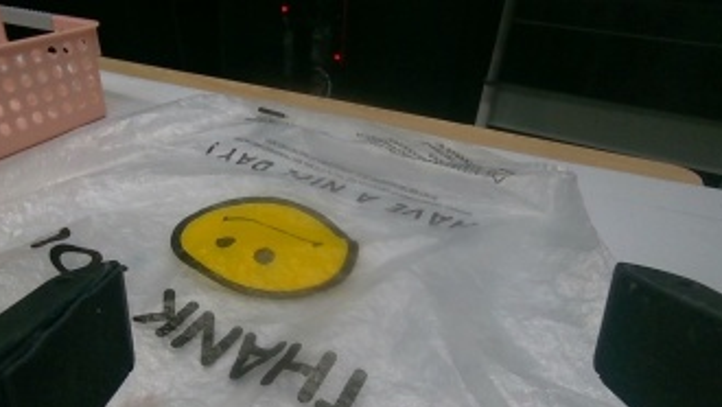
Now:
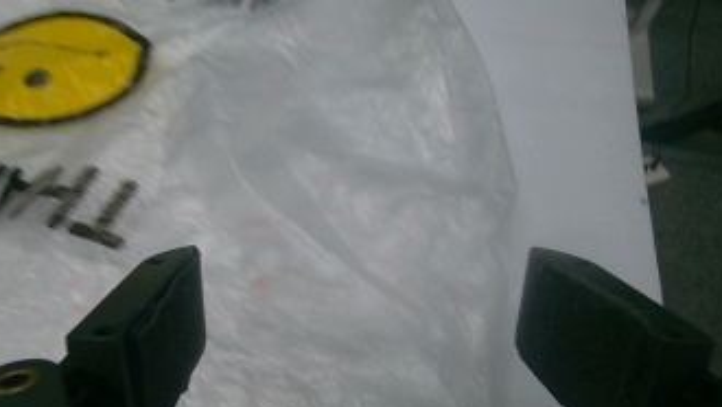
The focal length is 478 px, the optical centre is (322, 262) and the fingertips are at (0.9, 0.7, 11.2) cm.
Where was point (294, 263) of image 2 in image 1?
out of view
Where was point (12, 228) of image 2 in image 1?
[261, 392]
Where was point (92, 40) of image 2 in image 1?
[304, 229]
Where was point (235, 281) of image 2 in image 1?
out of view
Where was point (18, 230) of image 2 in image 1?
[268, 396]
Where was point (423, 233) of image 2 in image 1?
out of view
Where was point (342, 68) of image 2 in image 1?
[519, 294]
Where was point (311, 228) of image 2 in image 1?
out of view
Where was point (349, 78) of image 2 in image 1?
[526, 304]
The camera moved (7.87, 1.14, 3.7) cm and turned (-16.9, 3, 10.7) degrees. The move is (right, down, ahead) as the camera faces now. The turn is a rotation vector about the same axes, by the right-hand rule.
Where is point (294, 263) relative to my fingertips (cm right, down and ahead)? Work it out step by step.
Same point in image 1: out of view, so can't triangulate
Depth by eye ≈ 15.4 cm
Right of the camera = (x - centre x) · depth / focal length = (294 - 322) · 15.4 / 478 = -0.9 cm
Down from the camera = (y - centre y) · depth / focal length = (263 - 262) · 15.4 / 478 = 0.0 cm
From the fingertips = (right, down, depth) - fingertips = (-0.9, 0.0, 15.4) - (0.9, 0.7, 11.2) = (-1.8, -0.7, 4.2) cm
Between the fingers? no
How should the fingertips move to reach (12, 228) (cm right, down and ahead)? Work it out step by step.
Same point in image 1: (261, 392)
Lens distortion: small
Corrected for the turn = (261, 392) rotated by (16.9, -3, -10.7) degrees = (250, 260)
Parallax in x = 250 - 12 = 238 px
Pixels from centre = 250 - 322 = -72 px
Depth = (focal length · move right - pixels from centre · move ahead) / parallax = (478 · 7.87 - (-72) · 3.7) / 238 = (3761.86 - (-266.4)) / 238 = 4028.26 / 238 = 16.9 cm
Right of the camera = (x - centre x) · depth / focal length = (12 - 322) · 16.9 / 478 = -11.0 cm
Down from the camera = (y - centre y) · depth / focal length = (228 - 262) · 16.9 / 478 = -1.2 cm
From the fingertips = (right, down, depth) - fingertips = (-11.0, -1.2, 16.9) - (0.9, 0.7, 11.2) = (-11.9, -1.9, 5.7) cm
Between the fingers? no
